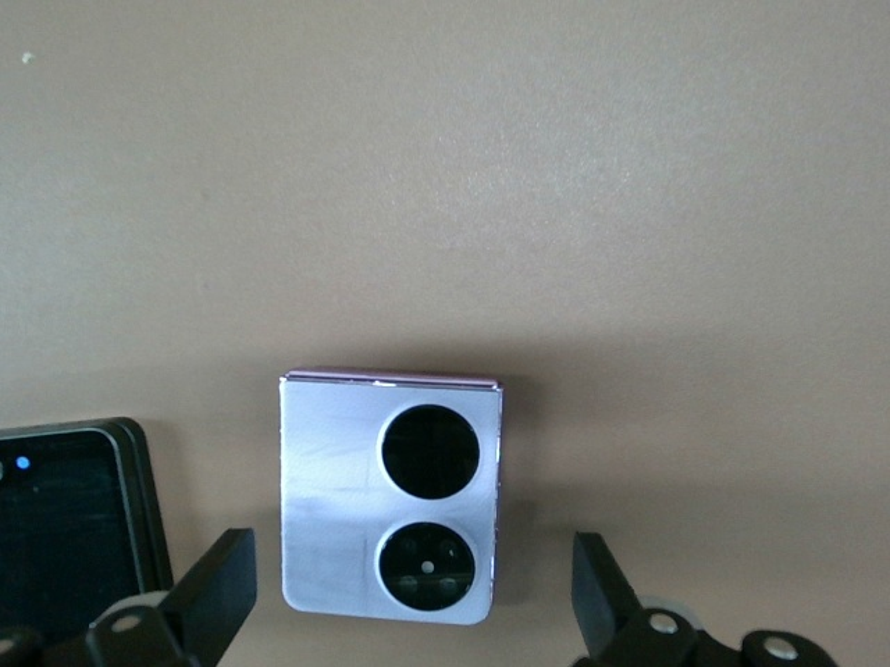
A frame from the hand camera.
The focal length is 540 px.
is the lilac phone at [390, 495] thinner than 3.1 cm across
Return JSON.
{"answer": false}

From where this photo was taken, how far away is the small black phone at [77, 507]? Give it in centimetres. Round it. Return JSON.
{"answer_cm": 19}

